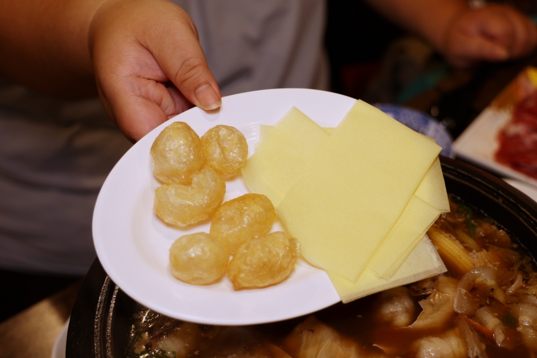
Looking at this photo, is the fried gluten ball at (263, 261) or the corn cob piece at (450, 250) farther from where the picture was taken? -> corn cob piece
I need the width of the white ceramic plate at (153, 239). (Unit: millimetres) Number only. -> 194
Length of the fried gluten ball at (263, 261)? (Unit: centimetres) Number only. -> 5
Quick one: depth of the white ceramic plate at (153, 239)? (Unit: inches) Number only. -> 15
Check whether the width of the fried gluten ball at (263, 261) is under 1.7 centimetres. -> No
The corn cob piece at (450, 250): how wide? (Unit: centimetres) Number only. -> 2
